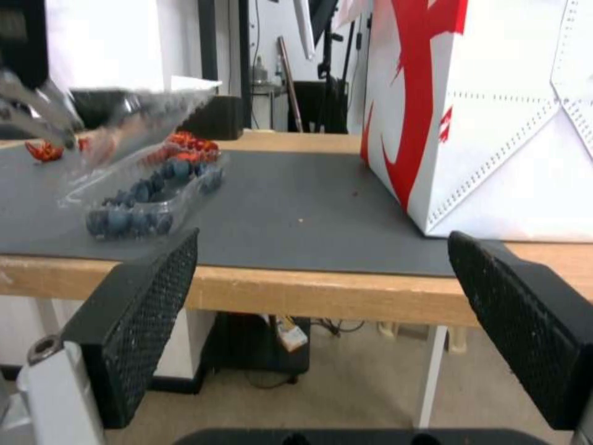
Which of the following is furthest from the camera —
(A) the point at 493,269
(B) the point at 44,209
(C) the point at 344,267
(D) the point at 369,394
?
(D) the point at 369,394

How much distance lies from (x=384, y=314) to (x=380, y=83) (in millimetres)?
241

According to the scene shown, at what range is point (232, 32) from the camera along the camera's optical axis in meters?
1.224

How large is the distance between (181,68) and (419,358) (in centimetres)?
127.1

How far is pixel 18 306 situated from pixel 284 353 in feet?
3.346

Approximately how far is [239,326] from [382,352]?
2.123ft

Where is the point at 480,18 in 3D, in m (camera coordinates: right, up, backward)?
(0.142, 0.122, -0.230)

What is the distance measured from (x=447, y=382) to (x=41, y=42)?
4.519ft

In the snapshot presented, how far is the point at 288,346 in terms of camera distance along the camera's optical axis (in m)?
1.236

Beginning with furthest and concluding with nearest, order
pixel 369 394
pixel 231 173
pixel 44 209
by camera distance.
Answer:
pixel 369 394 > pixel 231 173 > pixel 44 209

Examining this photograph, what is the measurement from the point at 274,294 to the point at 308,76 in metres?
2.714

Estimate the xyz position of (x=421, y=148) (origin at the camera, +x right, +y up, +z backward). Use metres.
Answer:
(0.118, 0.056, -0.283)

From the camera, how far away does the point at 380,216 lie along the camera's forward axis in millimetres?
324

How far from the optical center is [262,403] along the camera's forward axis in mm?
1114

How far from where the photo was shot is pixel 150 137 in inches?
9.58

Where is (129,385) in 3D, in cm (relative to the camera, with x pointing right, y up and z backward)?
(-4.2, -3.0, -7.5)

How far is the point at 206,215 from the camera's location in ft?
1.046

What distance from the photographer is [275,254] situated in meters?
0.253

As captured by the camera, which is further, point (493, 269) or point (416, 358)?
point (416, 358)

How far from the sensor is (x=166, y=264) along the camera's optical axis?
0.306ft

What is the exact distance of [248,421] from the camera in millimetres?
1056

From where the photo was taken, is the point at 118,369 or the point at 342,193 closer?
the point at 118,369
